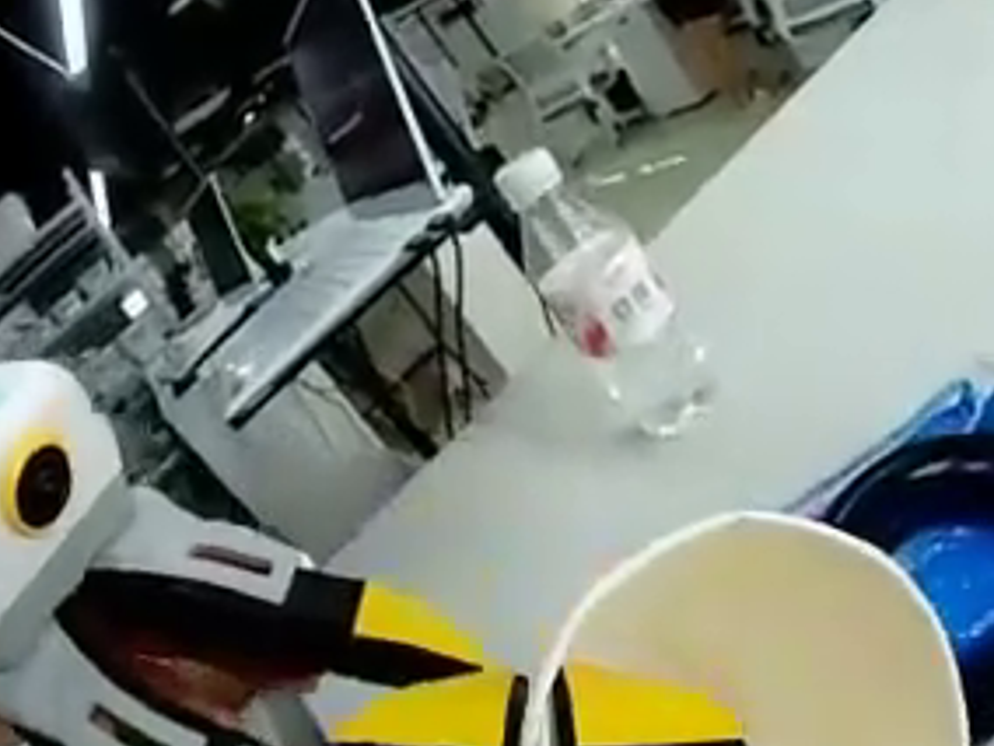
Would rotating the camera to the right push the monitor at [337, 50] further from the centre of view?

yes

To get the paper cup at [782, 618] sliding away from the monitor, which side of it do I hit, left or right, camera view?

left

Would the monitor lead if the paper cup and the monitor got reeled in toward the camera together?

no

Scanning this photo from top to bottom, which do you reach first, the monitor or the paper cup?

the monitor

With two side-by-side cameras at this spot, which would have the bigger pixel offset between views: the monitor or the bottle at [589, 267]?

the bottle

